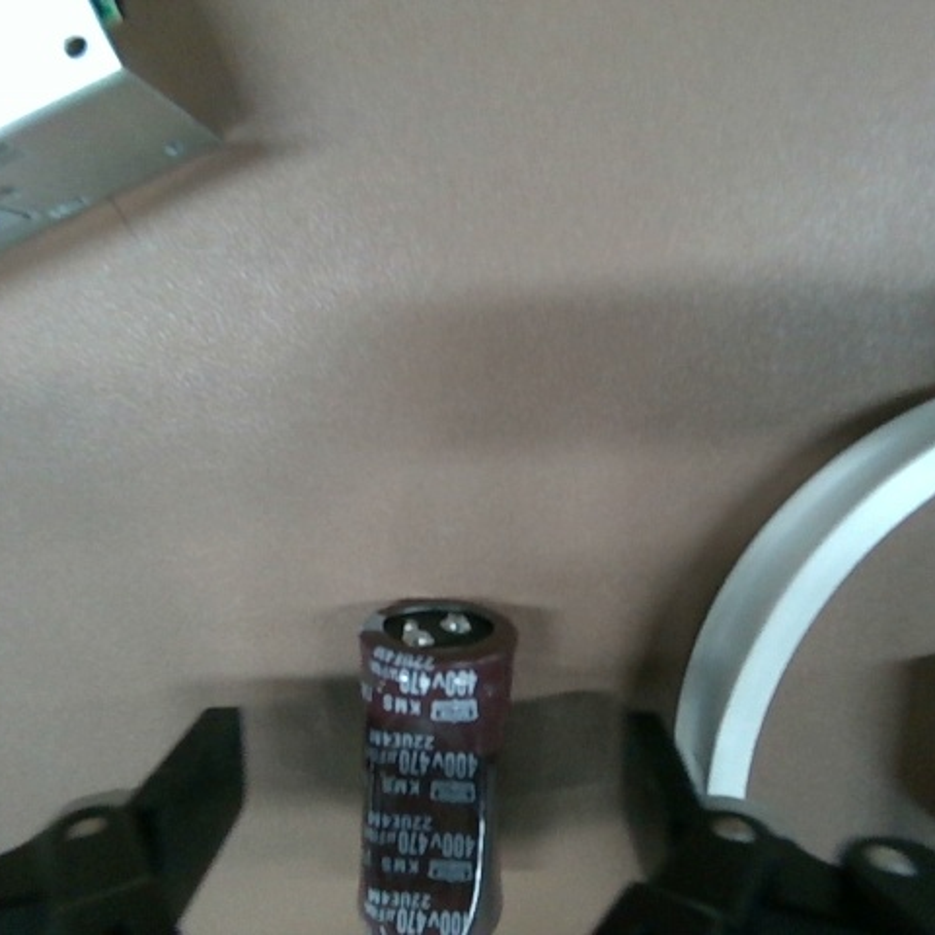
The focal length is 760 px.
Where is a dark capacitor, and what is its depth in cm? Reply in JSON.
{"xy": [431, 750], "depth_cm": 13.4}
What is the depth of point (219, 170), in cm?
14.3
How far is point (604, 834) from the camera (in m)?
0.167
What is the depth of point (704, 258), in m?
0.144
